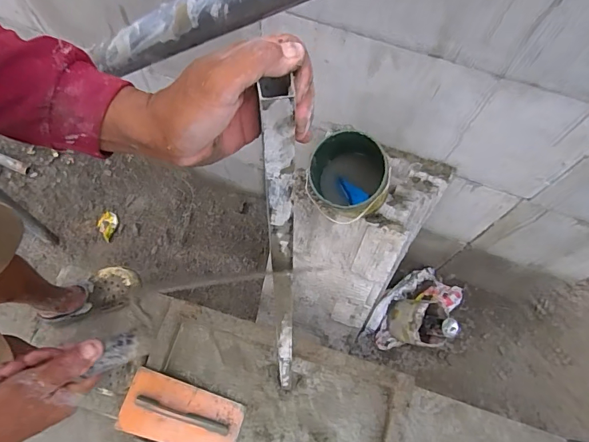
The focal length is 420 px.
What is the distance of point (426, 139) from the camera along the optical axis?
1.036 metres

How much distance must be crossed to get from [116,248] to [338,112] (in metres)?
1.141

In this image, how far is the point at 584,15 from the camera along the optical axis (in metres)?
0.652

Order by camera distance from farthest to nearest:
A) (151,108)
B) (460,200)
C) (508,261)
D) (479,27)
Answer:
(508,261)
(460,200)
(479,27)
(151,108)

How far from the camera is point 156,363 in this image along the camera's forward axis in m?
1.122

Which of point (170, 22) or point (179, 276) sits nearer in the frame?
point (170, 22)

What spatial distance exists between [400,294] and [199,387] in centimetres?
84.8

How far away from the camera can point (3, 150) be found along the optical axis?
1.833 meters

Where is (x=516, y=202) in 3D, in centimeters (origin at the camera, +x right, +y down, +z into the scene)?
(57.6, -4.9, 110.1)

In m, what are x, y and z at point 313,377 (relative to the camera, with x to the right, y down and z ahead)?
(0.052, 0.430, 1.137)

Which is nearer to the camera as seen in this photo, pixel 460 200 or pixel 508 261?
pixel 460 200

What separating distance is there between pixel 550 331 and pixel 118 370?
155.8 centimetres

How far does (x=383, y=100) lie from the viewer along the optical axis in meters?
0.971

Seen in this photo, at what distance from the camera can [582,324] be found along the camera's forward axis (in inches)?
66.05

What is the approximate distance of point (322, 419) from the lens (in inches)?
43.35

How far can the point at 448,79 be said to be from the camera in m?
0.847

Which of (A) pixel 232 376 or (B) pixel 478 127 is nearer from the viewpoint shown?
(B) pixel 478 127

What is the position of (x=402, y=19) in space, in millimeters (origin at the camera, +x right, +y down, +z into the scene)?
(195, -365, 767)

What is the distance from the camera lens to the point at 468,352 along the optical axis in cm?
157.7

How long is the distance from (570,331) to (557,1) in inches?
56.74

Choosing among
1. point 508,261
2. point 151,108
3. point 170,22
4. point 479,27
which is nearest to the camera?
point 151,108

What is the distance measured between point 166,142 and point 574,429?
73.21 inches

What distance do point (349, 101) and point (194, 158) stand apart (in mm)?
735
